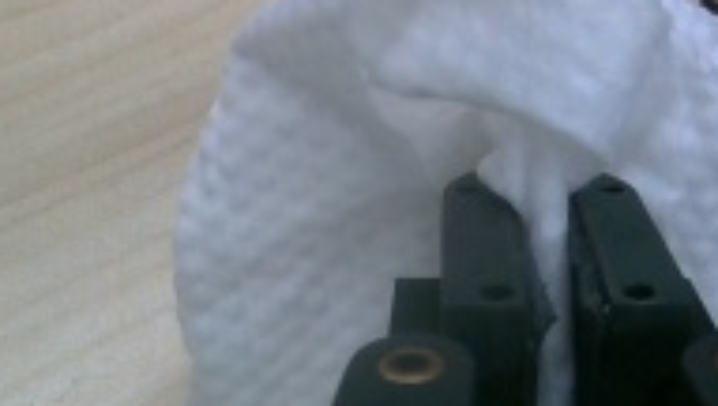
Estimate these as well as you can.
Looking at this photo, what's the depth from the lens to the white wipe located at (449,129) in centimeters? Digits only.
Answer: 9.5
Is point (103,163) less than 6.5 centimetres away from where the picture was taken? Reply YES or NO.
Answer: NO
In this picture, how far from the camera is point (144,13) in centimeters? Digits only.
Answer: 16.7
